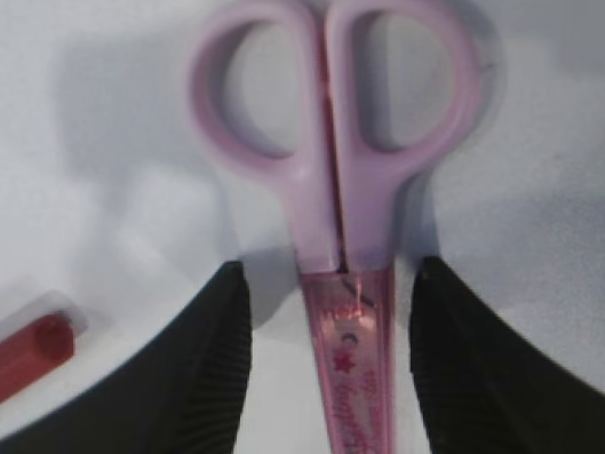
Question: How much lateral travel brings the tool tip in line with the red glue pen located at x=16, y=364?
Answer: Left by 67 mm

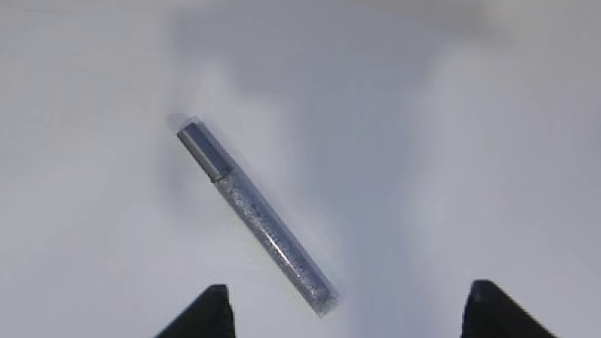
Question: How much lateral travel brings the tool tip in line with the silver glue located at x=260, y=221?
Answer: Left by 44 mm

